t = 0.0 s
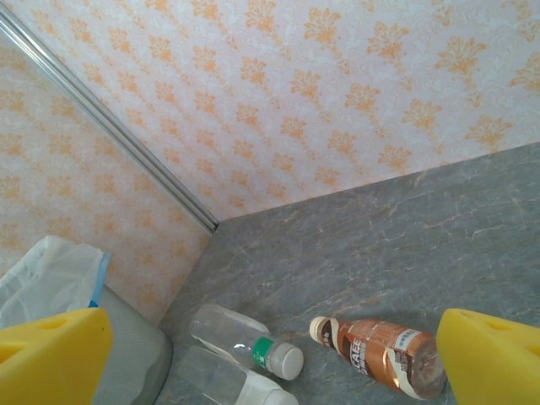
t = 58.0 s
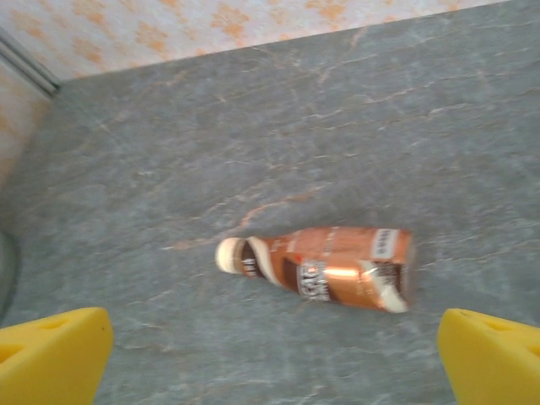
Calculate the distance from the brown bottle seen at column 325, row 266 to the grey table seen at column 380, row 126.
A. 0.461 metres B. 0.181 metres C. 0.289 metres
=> B
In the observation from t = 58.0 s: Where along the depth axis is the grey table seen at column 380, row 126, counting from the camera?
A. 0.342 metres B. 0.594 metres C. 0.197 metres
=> A
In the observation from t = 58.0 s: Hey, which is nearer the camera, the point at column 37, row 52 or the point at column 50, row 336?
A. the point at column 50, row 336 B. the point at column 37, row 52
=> A
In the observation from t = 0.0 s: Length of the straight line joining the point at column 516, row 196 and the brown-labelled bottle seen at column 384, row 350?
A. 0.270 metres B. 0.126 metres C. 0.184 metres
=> A
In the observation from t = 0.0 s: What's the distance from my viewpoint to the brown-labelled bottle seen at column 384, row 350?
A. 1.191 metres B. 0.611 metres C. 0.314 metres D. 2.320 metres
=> C
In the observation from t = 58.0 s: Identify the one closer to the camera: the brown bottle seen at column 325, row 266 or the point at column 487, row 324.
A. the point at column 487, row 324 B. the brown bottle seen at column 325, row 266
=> A
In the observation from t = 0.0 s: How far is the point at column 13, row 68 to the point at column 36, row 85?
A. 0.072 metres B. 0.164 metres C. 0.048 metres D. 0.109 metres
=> C
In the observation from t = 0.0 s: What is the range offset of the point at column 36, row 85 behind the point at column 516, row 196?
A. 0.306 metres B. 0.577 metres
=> A
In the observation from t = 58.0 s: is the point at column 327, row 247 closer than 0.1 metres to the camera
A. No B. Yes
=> A
